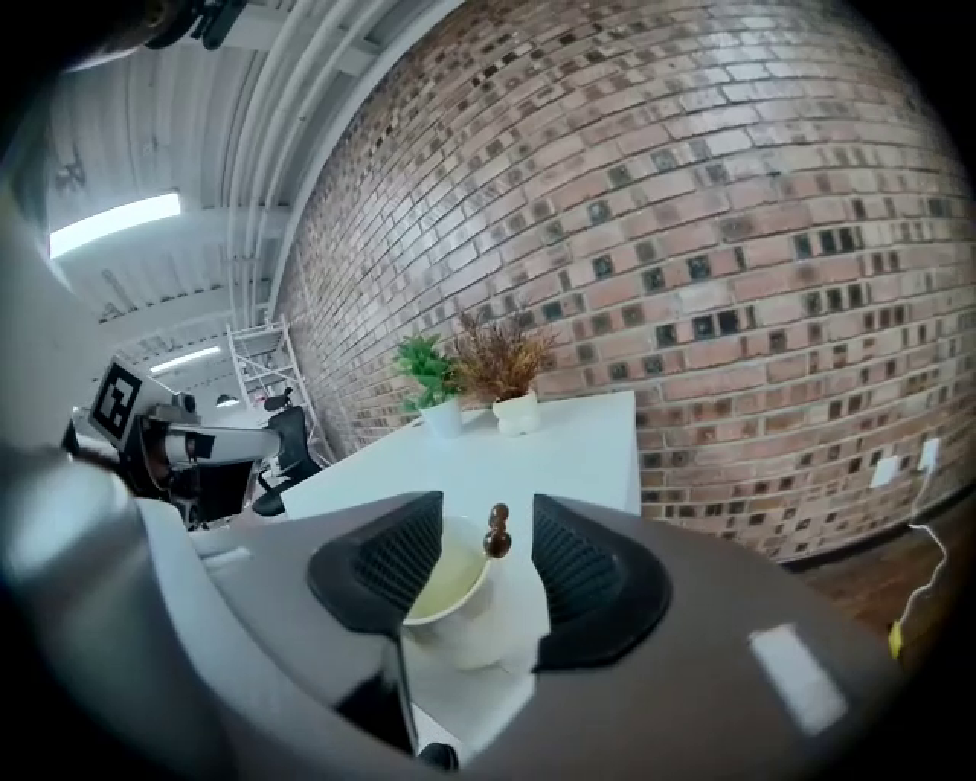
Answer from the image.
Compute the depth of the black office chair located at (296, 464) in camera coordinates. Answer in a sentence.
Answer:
In camera coordinates, the black office chair located at (296, 464) has a depth of 1311 millimetres.
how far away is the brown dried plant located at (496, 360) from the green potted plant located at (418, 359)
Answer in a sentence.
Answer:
Taking depth into account, the green potted plant located at (418, 359) and the brown dried plant located at (496, 360) are 238 millimetres apart.
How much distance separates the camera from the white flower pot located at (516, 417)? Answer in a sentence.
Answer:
The distance from the camera to the white flower pot located at (516, 417) is 460 millimetres.
